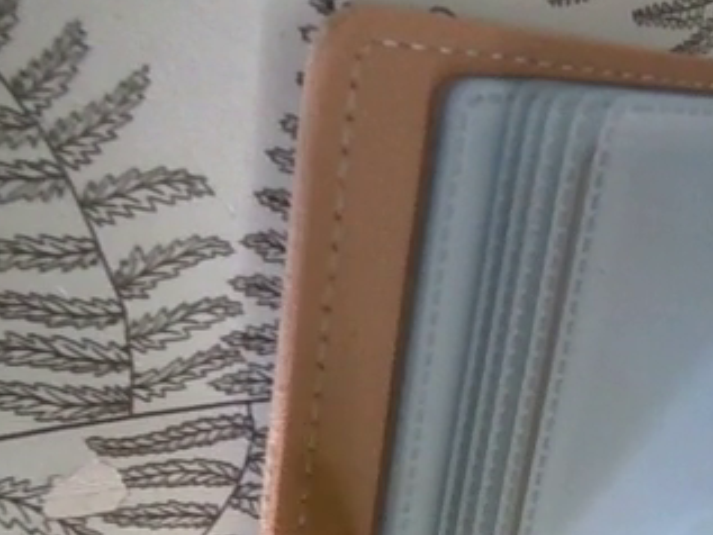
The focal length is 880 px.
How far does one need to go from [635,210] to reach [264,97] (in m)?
0.04

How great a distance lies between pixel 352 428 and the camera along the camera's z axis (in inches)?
3.55

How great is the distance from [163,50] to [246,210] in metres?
0.02

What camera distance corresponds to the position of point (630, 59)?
9.8 centimetres

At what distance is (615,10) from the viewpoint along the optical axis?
0.318 feet

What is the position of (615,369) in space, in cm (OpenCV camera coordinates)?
(2.9, 1.2, 9.8)

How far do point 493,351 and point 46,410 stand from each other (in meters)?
0.04

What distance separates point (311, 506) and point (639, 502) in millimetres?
42

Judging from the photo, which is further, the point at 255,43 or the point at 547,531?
the point at 547,531

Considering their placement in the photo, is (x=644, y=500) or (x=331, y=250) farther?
(x=644, y=500)

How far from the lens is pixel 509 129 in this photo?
8.6cm

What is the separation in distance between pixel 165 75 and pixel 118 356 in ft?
0.08

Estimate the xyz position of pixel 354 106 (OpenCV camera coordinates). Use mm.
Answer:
(0, -15, 82)

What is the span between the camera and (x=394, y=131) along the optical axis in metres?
0.08

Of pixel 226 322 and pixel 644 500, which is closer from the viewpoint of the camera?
pixel 226 322

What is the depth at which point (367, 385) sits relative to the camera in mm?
89

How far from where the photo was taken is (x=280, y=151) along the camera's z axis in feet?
0.27

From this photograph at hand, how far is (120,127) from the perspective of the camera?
7.5 cm

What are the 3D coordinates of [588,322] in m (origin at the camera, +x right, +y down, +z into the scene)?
(0.025, 0.006, 0.094)

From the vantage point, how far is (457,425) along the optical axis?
0.305 feet
